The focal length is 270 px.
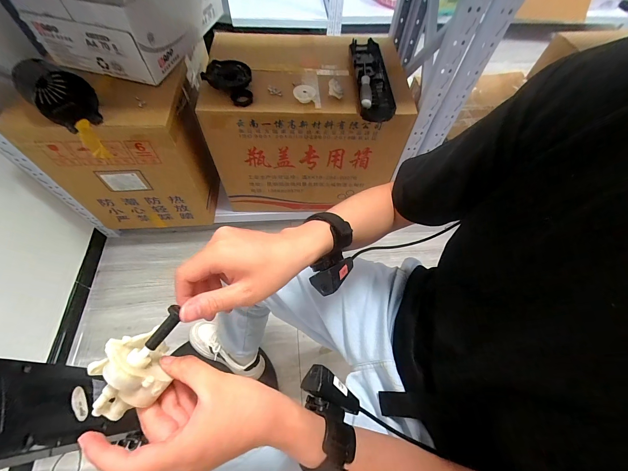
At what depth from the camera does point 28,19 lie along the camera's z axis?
725 mm

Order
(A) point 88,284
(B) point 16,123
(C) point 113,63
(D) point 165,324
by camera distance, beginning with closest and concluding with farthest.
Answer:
(D) point 165,324
(B) point 16,123
(C) point 113,63
(A) point 88,284

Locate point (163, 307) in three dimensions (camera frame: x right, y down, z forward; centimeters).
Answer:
(-57.8, 27.7, 105.6)

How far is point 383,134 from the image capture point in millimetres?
757

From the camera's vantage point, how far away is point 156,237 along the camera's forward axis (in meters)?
1.208

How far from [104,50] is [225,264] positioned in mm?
860

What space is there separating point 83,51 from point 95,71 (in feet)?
0.175

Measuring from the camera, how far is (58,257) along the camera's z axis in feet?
3.229

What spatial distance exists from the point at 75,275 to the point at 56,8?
0.839 meters

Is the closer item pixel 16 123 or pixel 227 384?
pixel 227 384

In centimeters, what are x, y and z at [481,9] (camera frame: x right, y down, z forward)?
(32.4, -43.8, 53.2)

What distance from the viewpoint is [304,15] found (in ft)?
7.105

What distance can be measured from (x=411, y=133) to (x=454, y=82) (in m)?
0.162

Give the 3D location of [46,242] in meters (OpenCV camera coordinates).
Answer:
(-0.916, 0.025, 0.942)

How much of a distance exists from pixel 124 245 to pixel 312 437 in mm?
1267

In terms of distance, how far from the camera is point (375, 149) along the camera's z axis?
2.661 ft

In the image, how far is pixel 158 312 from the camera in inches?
40.72

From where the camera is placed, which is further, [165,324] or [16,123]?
[16,123]

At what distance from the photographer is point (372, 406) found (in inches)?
16.53

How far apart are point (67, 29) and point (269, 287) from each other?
3.114 ft

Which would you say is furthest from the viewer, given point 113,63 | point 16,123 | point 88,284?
point 88,284

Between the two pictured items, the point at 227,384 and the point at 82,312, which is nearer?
the point at 227,384

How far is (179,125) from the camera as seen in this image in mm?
728
